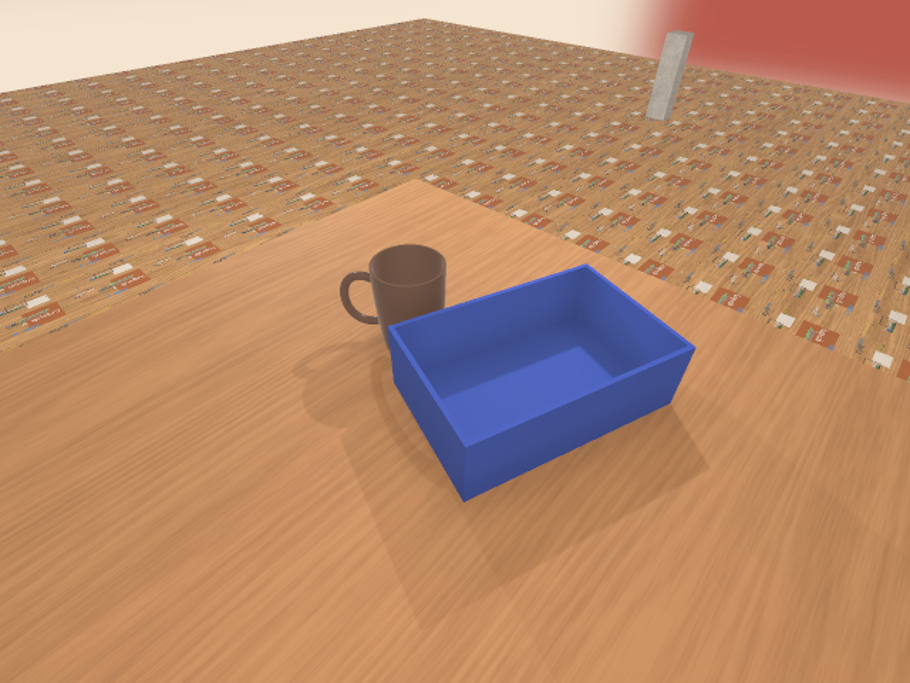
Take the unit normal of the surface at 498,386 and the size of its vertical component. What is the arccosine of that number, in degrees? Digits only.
0
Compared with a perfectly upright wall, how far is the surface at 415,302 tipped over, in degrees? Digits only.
2
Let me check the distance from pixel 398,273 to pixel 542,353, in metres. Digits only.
0.19
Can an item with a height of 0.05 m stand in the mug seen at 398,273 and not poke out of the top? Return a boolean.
true
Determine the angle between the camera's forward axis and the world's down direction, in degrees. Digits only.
48
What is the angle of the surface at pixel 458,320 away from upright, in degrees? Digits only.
0
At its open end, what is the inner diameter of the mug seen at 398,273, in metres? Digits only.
0.08
